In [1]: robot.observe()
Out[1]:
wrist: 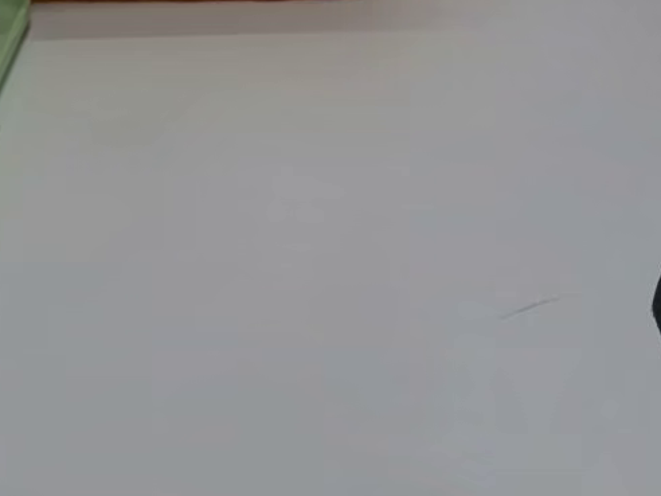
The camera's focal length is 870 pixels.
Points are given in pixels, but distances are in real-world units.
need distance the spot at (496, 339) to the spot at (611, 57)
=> approximately 20.5 cm
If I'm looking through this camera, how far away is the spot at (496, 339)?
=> approximately 26.9 cm
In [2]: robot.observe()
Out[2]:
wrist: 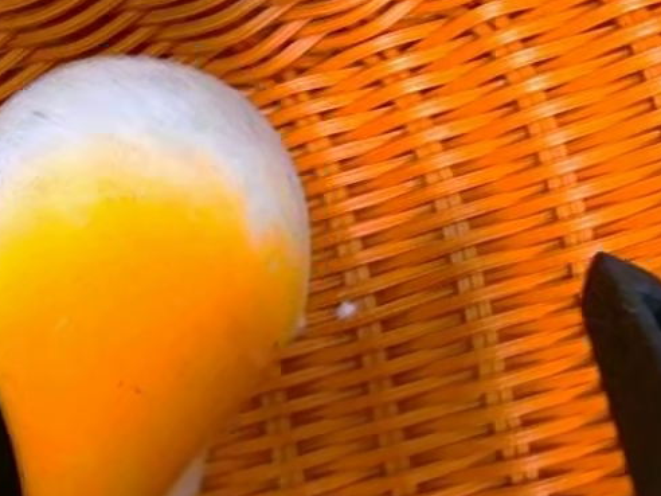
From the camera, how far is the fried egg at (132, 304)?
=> approximately 8.8 cm
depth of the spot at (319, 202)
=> approximately 20.6 cm
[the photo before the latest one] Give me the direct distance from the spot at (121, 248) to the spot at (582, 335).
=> approximately 15.3 cm
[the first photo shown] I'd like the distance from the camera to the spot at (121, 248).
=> approximately 29.6 cm
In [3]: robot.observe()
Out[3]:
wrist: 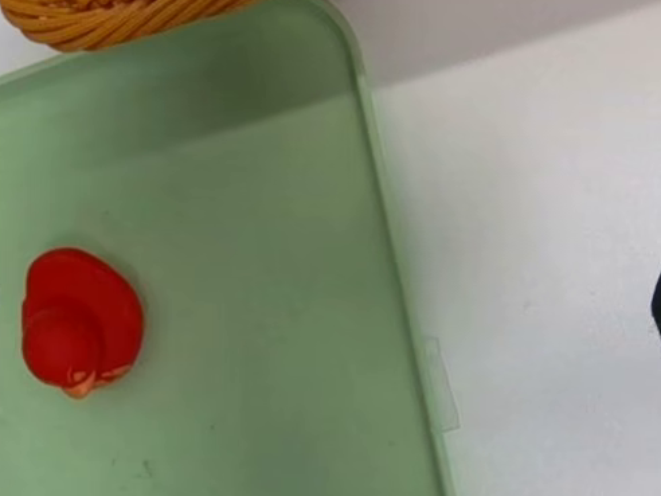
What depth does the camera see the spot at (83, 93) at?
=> approximately 33.3 cm
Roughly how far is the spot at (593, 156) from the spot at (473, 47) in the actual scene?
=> approximately 5.3 cm
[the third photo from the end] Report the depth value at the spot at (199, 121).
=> approximately 36.3 cm
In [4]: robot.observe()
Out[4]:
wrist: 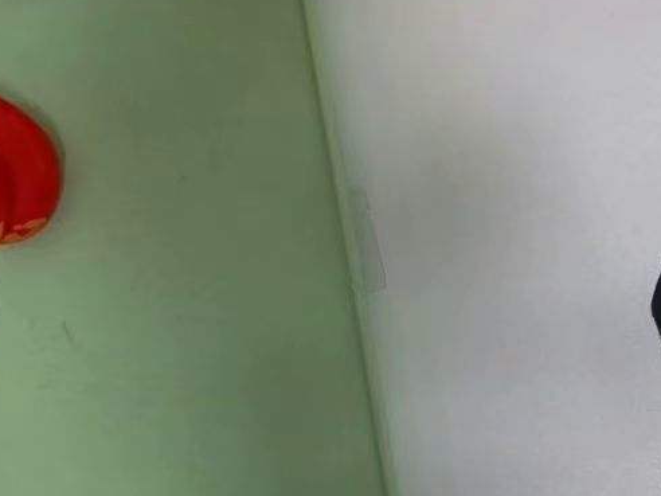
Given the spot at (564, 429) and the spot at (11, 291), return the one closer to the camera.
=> the spot at (564, 429)
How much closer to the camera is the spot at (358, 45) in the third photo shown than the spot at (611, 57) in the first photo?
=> 11.4 cm
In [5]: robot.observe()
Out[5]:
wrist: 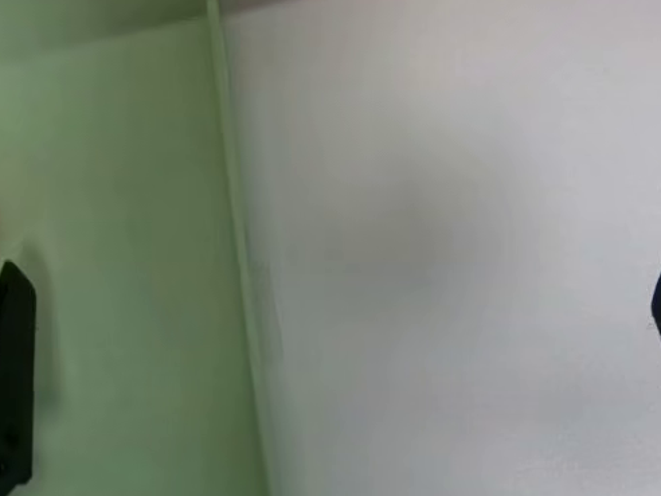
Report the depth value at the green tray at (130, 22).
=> approximately 30.5 cm
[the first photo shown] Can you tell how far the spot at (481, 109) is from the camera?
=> approximately 38.0 cm
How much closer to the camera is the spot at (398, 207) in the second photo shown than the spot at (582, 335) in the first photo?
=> 7.0 cm
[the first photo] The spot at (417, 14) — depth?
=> approximately 45.4 cm
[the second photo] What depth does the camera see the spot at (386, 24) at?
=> approximately 20.5 cm
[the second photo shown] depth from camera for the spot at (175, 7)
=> approximately 19.6 cm
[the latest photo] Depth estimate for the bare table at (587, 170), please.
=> approximately 27.2 cm
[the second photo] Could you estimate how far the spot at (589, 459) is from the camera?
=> approximately 19.1 cm
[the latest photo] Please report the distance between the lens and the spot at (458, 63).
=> approximately 28.3 cm
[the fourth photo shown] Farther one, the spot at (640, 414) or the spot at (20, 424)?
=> the spot at (20, 424)
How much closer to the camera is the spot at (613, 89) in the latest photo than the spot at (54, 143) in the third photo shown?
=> 6.1 cm
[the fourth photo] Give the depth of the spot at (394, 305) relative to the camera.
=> approximately 27.2 cm
